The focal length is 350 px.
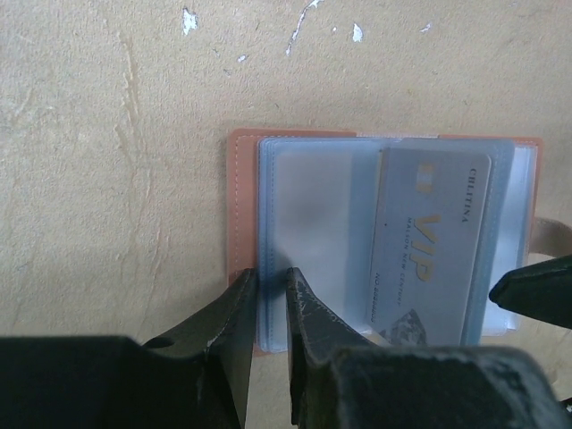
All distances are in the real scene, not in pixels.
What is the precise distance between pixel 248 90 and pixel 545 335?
0.253m

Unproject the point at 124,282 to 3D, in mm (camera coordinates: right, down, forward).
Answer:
(-66, 26, 139)

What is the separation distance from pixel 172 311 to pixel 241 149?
0.074 m

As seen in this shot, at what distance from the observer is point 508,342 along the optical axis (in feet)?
0.739

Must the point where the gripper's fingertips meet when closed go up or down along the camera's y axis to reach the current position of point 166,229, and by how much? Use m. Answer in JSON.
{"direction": "up", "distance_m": 0.020}

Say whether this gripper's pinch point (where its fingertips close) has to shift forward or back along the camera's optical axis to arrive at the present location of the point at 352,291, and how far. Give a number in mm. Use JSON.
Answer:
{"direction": "forward", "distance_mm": 19}

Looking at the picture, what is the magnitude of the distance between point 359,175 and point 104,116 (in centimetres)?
10.4

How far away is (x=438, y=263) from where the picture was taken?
129 mm

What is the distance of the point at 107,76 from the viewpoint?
0.403ft

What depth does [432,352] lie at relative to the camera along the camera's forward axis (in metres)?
0.033

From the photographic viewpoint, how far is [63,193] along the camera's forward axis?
4.94 inches

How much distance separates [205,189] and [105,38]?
0.063 metres

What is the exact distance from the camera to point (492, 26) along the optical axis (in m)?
0.174

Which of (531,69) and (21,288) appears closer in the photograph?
(21,288)

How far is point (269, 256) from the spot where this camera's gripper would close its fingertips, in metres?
0.008

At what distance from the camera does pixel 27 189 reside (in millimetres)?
121

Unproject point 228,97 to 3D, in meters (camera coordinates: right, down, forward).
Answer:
(-0.025, -0.048, 0.138)

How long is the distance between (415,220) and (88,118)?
0.129 metres

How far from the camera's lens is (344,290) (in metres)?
0.165

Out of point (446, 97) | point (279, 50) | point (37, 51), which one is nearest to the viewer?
point (37, 51)

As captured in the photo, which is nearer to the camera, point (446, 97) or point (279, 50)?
point (279, 50)

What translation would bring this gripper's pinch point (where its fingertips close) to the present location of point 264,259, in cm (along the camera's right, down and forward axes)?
(-0.3, -0.7, 0.0)

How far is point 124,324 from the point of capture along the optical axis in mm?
142

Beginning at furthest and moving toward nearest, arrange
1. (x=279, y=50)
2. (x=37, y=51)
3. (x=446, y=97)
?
(x=446, y=97), (x=279, y=50), (x=37, y=51)

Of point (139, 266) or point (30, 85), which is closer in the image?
point (30, 85)

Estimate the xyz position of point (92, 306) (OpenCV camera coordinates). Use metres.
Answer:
(-0.078, 0.035, 0.136)

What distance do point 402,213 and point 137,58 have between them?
4.67 inches
